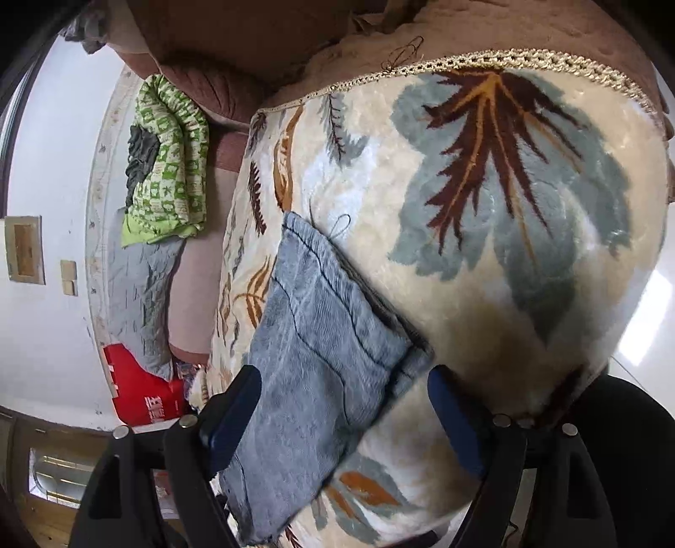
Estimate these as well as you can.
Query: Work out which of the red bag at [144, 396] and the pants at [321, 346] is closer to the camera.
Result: pants
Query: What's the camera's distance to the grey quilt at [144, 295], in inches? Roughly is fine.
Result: 25
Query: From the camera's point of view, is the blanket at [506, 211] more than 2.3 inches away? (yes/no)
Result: yes
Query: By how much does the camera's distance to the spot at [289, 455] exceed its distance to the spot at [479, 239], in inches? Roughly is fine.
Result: 4
